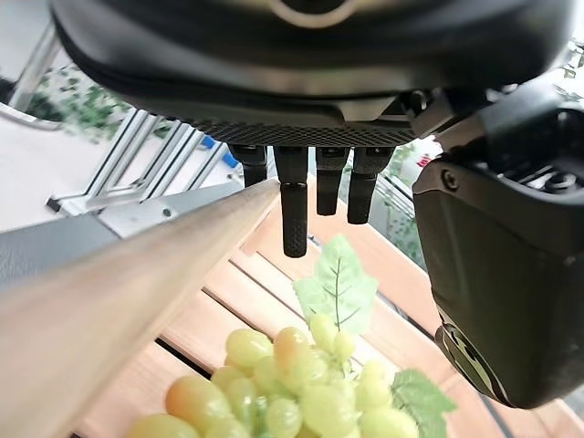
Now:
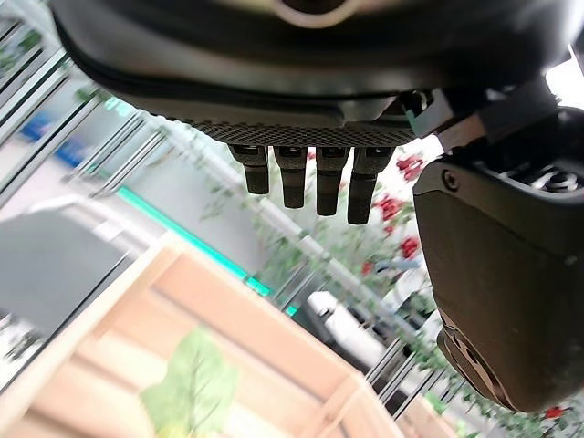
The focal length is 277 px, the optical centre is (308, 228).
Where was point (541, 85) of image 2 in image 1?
on the gripper
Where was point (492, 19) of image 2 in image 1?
on the gripper
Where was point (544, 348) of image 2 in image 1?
on the gripper
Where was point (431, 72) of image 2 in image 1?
on the gripper
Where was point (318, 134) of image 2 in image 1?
on the gripper
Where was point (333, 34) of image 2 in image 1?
on the gripper
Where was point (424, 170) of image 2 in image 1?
on the gripper
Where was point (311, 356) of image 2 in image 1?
hidden
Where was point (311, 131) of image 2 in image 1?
on the gripper
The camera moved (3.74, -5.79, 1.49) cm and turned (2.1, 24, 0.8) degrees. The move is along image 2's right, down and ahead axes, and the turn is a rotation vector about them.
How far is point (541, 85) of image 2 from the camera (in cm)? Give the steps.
Same point in image 1: it moves with the camera, so can't triangulate
Estimated depth ≈ 5.1 cm
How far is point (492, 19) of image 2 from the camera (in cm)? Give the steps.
Same point in image 1: it moves with the camera, so can't triangulate
Estimated depth ≈ 4.4 cm
